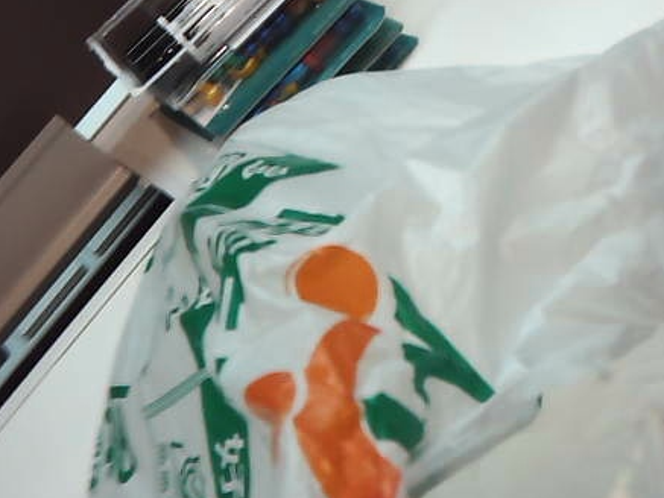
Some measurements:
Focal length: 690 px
<question>Answer this for the image: the surface at [82, 472] closer to the camera than the surface at [11, 257]?</question>
<answer>Yep</answer>
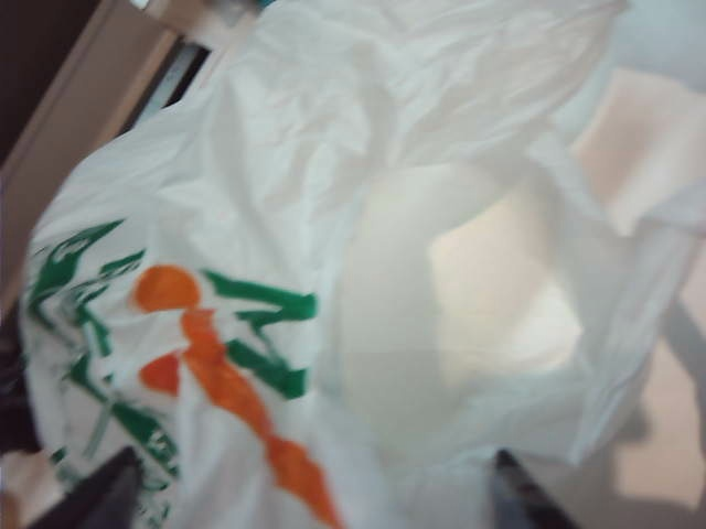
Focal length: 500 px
<question>Answer this for the image: the surface at [608, 99] closer to the camera than the surface at [610, 425]?</question>
<answer>Nope</answer>
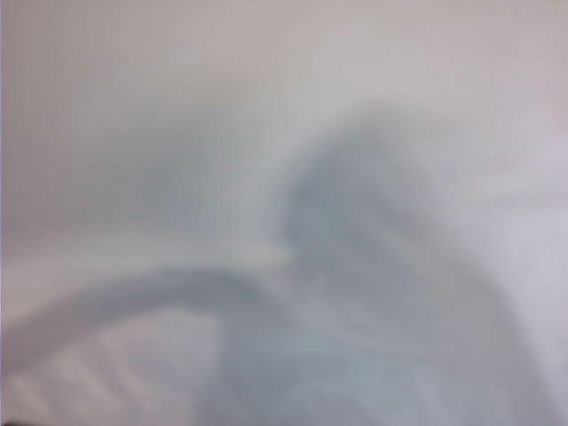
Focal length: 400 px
<question>Answer this for the image: the surface at [130, 361] closer to the camera than the surface at [406, 361]?</question>
<answer>Nope</answer>
